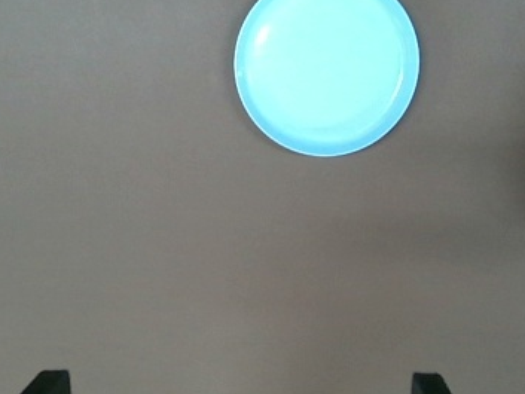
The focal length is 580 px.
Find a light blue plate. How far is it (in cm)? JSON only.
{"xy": [326, 46], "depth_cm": 58.9}
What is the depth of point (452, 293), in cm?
64.1
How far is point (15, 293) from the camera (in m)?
0.67
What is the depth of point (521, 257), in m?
0.63
